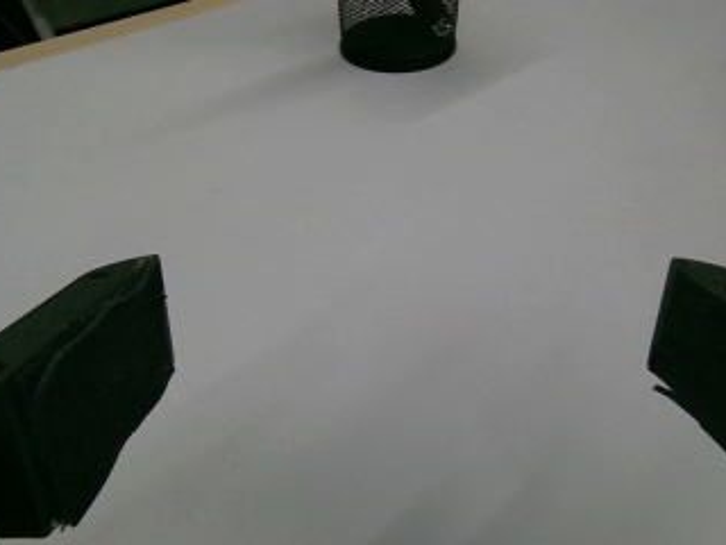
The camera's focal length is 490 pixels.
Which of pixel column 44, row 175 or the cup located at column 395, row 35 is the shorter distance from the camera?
Pixel column 44, row 175 is the nearer one.
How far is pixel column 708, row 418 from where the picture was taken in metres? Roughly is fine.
I'd estimate 0.08 metres.
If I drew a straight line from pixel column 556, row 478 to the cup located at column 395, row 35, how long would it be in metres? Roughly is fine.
Estimated: 0.27 metres.
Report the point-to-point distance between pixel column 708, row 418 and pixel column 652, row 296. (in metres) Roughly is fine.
0.13 metres
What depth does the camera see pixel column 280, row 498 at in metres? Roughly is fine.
Estimated at 0.15 metres.
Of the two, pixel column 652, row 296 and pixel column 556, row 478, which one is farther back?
I'd go with pixel column 652, row 296.
